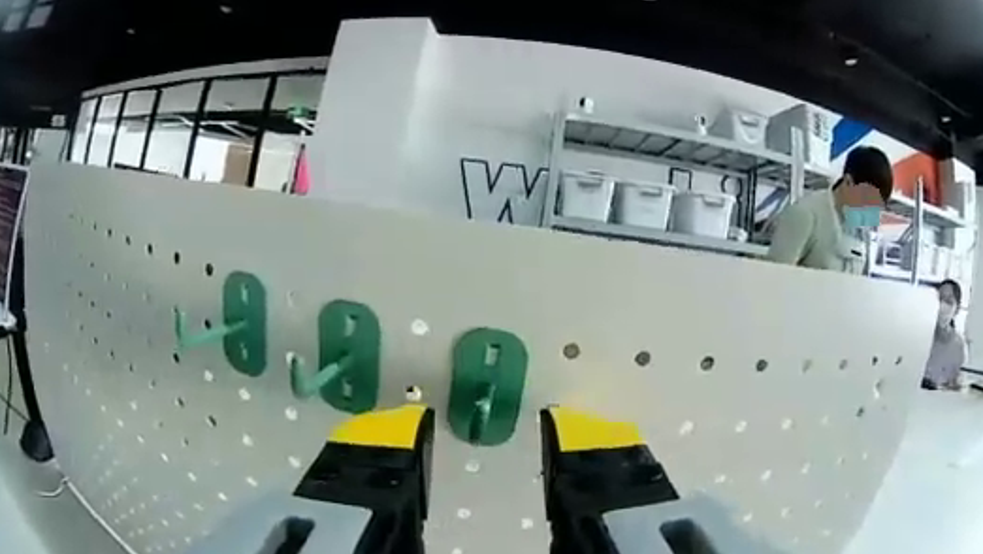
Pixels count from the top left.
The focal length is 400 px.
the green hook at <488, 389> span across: 2.4 centimeters
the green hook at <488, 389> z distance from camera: 12.7 centimeters
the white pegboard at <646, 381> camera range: 12.1 centimeters
